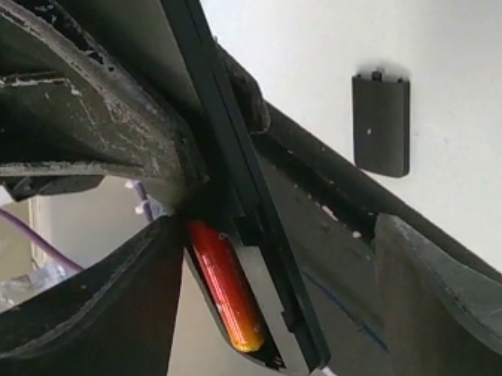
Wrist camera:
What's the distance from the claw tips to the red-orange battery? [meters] Around 0.018 m
